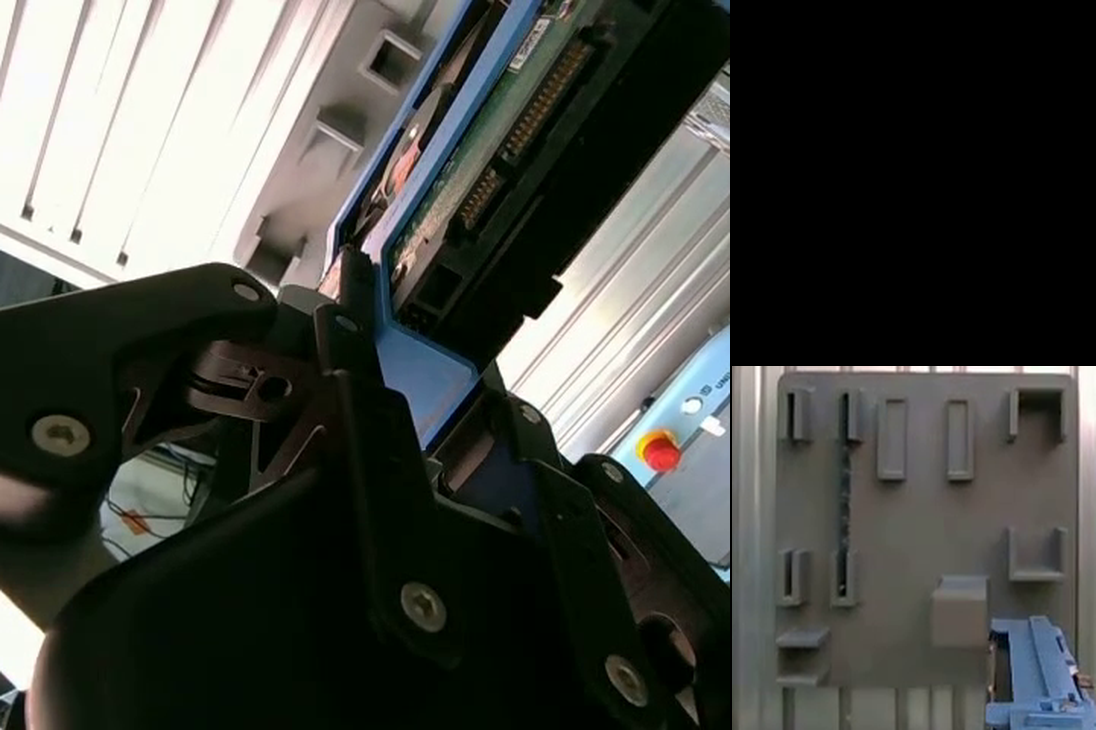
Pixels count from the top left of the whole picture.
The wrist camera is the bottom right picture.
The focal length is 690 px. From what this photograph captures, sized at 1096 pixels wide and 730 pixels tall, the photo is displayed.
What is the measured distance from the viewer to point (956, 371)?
479mm

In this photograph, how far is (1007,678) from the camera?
0.194 metres

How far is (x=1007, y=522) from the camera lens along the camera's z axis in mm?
471

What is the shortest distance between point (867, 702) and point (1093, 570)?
18.3 cm

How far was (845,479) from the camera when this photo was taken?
0.473m

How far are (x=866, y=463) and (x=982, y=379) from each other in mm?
99

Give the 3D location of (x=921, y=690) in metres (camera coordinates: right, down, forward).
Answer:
(0.007, 0.099, 0.494)

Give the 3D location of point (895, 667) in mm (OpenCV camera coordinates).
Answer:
(-11, 82, 489)

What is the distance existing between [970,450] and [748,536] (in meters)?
0.167

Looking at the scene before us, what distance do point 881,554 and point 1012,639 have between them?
0.267m

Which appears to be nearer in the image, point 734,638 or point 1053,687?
point 1053,687

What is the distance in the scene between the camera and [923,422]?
470 millimetres

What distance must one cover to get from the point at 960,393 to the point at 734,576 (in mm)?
202

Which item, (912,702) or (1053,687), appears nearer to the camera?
(1053,687)

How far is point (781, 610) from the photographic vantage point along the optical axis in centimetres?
48.7

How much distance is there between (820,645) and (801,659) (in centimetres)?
1.5

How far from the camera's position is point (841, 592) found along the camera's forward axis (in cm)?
47.3

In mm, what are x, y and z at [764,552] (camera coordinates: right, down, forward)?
(-102, 2, 499)

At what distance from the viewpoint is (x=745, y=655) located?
50.6cm

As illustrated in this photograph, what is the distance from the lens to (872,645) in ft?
1.604
